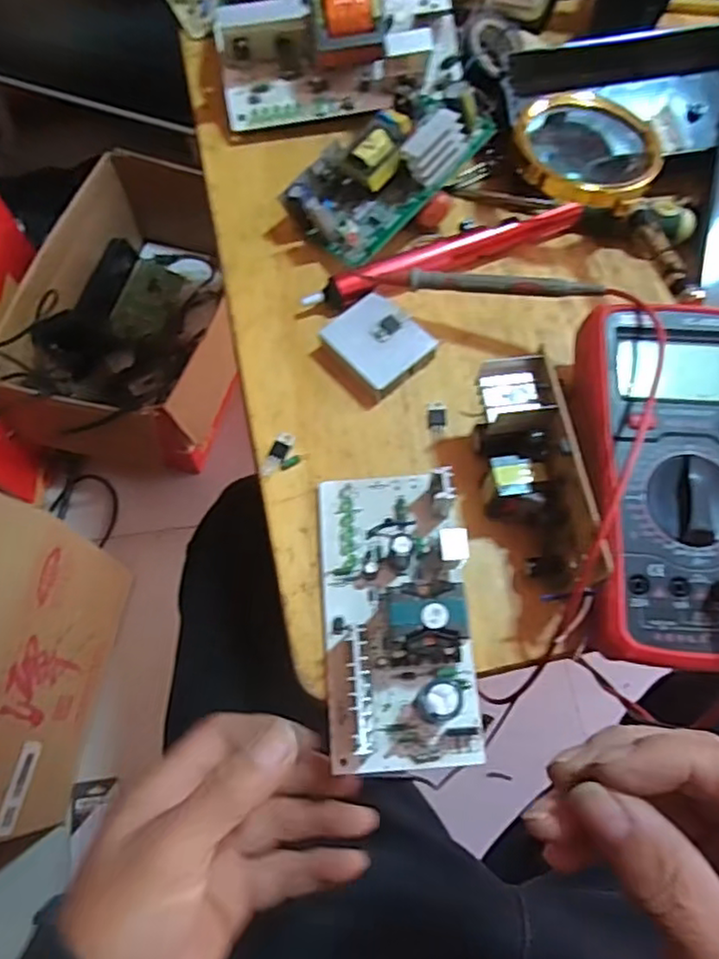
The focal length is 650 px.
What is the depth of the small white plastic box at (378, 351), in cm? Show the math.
Edges: (345, 310), (411, 372)
Actual span ≈ 5.4 cm
Span in pixels = √((411 - 345)² + (372 - 310)²) = 91 px
Distance = focal length × actual span / span in pixels = 650 × 5.4 / 91 = 38.6 cm
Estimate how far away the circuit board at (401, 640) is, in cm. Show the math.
Edges: (390, 476), (413, 774)
Actual span ≈ 14.4 cm
Span in pixels = √((413 - 390)² + (774 - 476)²) = 299 px
Distance = focal length × actual span / span in pixels = 650 × 14.4 / 299 = 31.3 cm
